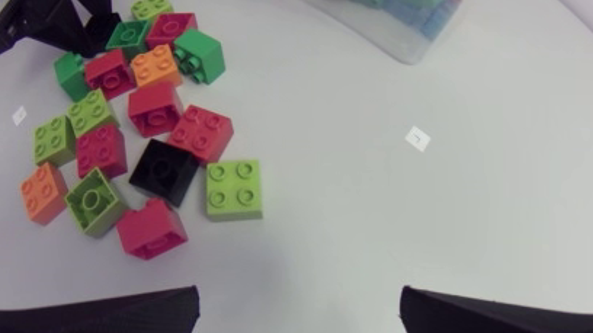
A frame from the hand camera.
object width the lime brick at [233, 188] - 3.2 centimetres
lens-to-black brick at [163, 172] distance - 18.8 centimetres
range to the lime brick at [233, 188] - 18.6 centimetres
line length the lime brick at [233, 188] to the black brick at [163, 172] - 4.6 centimetres
